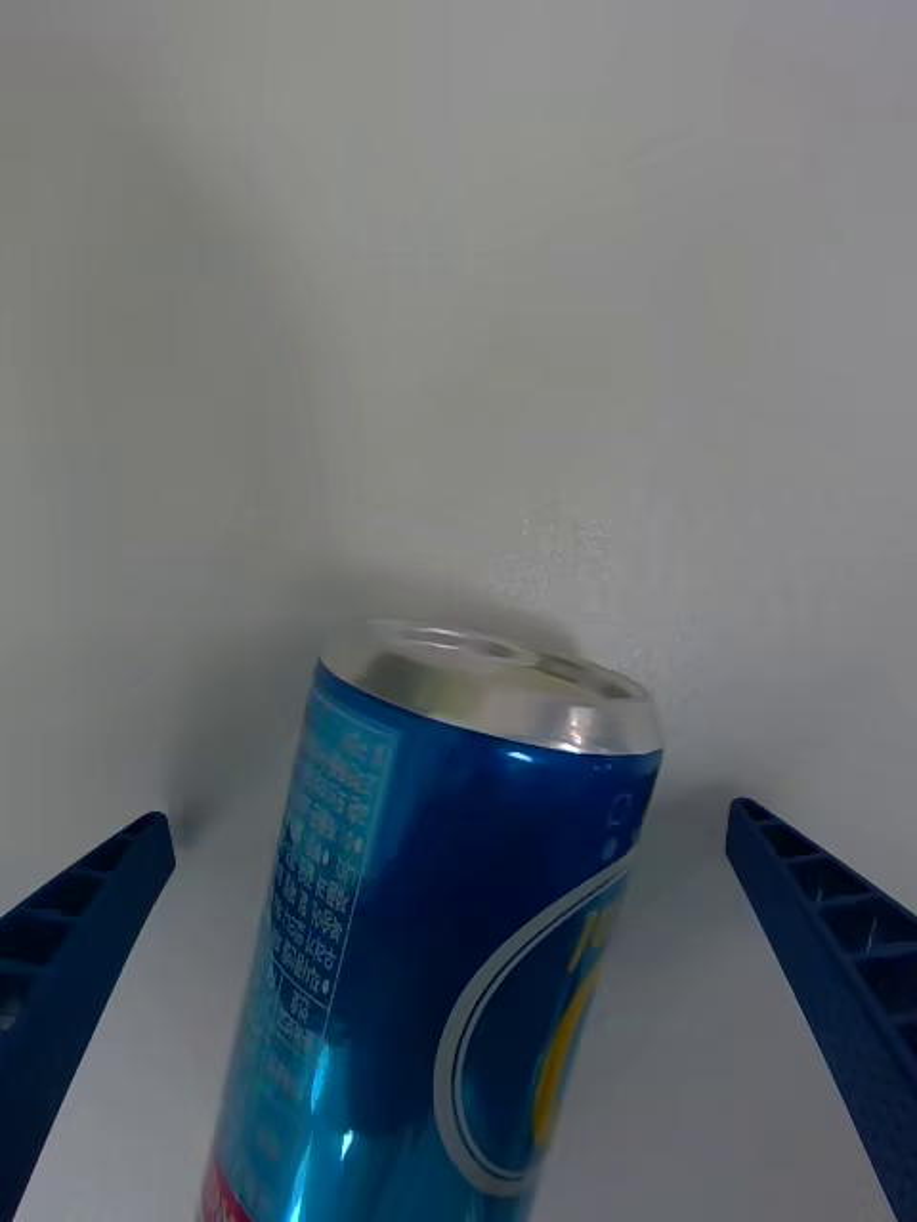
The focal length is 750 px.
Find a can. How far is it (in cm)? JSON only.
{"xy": [449, 936], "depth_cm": 9.1}
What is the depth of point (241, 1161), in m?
0.103
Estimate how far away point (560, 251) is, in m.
0.134
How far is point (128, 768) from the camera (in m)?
0.139
